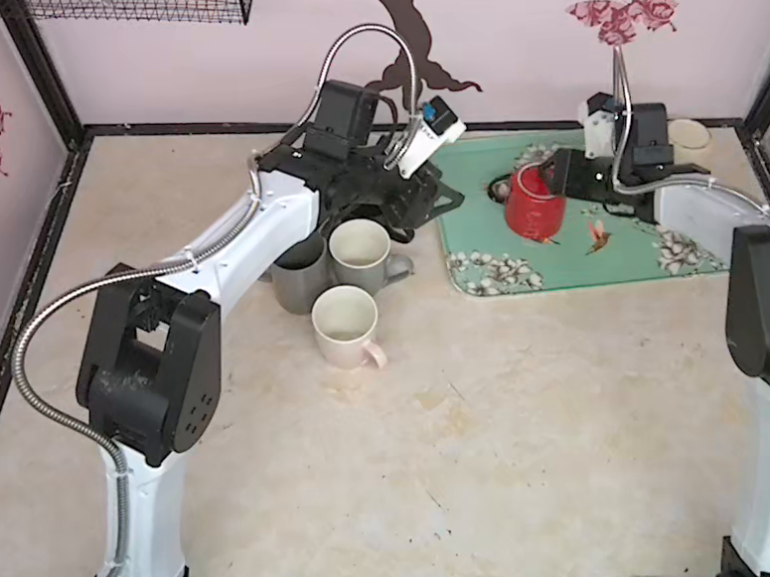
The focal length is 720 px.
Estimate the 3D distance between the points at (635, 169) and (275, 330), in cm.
51.6
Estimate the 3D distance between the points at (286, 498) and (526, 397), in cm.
32.4
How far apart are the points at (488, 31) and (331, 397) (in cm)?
61.9
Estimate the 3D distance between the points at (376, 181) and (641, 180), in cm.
30.2
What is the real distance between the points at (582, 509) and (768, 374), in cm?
33.6
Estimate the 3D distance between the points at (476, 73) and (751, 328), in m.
0.709
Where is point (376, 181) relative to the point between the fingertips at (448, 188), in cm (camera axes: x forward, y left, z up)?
-11.1, 8.9, 0.7
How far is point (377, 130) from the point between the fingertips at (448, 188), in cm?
16.9
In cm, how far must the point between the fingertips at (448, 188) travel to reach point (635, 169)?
22.3
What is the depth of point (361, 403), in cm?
92.8
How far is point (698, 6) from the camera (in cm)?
113.1
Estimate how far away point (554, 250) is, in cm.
107.4
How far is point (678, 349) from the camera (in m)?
0.974
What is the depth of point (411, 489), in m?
0.857
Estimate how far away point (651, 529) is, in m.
0.830
